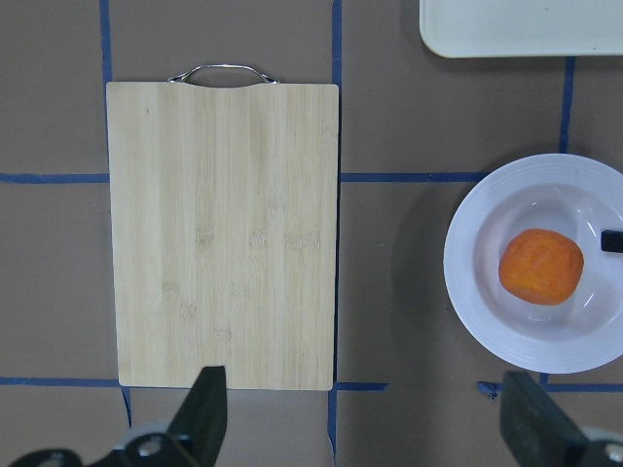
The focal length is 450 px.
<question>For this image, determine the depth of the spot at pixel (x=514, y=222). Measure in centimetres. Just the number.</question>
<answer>46.8</answer>
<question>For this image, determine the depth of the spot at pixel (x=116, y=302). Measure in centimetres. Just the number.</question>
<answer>50.4</answer>
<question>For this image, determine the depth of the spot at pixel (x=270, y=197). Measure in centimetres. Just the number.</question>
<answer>48.4</answer>
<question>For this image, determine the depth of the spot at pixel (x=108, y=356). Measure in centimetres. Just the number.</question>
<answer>52.1</answer>
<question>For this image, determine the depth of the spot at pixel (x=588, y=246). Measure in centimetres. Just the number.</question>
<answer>48.4</answer>
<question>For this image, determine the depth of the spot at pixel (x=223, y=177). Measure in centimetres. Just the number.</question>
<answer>48.2</answer>
